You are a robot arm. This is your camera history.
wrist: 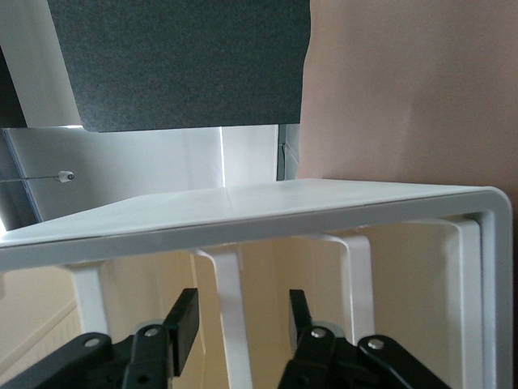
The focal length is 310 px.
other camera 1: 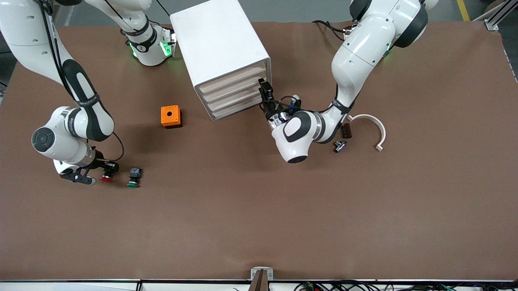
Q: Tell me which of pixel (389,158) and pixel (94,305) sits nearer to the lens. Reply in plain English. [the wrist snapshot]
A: Pixel (94,305) is closer to the camera.
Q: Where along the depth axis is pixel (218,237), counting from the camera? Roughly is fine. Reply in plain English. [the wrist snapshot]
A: Roughly 15 cm.
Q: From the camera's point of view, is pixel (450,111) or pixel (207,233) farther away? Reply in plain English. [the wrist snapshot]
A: Probably pixel (450,111).
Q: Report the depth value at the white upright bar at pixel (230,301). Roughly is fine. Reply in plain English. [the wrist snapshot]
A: Its depth is about 16 cm.
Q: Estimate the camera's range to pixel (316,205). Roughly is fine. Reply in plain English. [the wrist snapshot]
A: That's 16 cm.
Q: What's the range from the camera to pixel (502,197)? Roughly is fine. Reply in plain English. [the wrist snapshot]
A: I'd say 16 cm.
